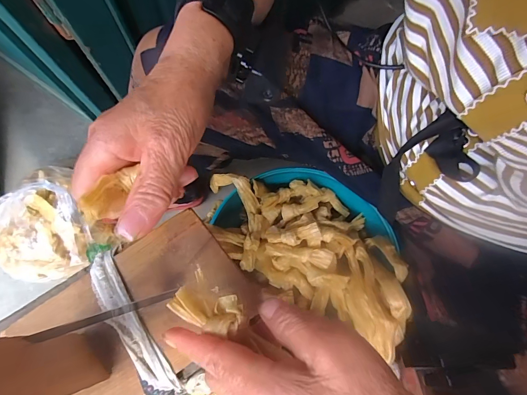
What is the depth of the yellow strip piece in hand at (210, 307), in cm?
20.7
